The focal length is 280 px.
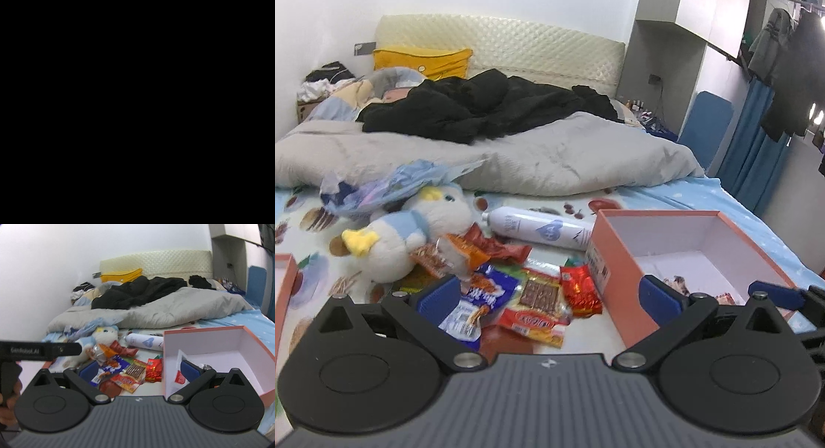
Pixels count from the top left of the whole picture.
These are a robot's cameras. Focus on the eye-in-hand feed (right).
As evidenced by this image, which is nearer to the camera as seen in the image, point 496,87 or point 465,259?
point 465,259

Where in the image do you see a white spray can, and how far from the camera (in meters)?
(539,228), 0.519 meters

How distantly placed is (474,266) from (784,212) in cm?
258.1

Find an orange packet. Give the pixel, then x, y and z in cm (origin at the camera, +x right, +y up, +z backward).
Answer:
[466, 251], at (-12.3, -4.0, -39.4)

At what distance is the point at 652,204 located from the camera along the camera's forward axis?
2.537 feet

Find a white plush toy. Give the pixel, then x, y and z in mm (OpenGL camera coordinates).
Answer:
(402, 236), at (-214, -19, -365)

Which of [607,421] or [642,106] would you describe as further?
[642,106]

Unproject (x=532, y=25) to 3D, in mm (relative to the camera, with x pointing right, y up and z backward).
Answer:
(-124, 1354, -1554)

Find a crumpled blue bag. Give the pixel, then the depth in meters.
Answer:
[384,190], 0.400 meters

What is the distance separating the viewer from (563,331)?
0.390 meters

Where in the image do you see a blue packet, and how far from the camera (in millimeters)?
(492, 291), 415 millimeters

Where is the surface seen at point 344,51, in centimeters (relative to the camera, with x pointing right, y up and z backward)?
(-149.3, 121.3, -127.6)

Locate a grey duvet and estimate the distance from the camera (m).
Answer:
(551, 157), 0.735 m

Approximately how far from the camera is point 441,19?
4.408ft

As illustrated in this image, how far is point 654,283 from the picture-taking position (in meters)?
0.122

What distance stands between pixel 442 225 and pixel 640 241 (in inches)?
14.92

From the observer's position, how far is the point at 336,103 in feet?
2.821

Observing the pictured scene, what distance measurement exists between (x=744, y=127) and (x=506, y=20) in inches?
86.54

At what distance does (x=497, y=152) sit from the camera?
0.626 meters

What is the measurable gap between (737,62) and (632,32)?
3.050 ft

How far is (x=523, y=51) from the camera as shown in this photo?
164.2 cm

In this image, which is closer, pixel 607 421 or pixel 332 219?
pixel 607 421

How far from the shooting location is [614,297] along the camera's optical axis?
1.376 feet
